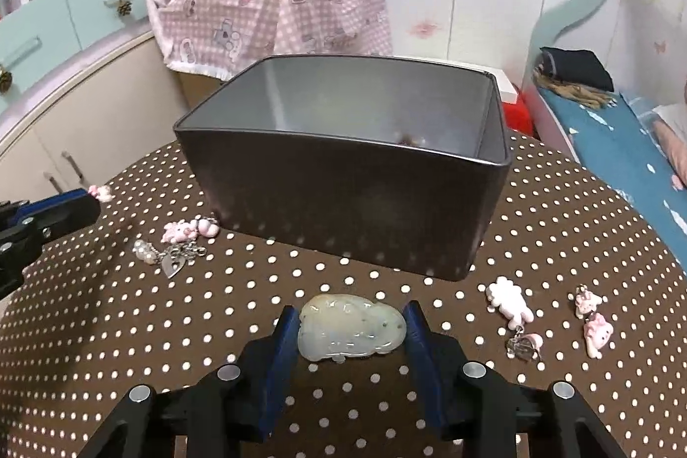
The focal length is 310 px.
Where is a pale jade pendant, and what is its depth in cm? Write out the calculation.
Location: (351, 326)
Opposite edges: (351, 294), (351, 358)
Size in the image = 358 - 294 = 64 px
True size ~ 2.7 cm
Depth = focal length * true size / size in the image = 310 * 2.7 / 64 = 13.1 cm
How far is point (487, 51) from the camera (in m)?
1.112
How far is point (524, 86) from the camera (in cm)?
113.9
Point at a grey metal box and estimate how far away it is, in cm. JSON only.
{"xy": [354, 189], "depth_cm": 11.6}
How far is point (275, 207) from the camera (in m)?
0.140
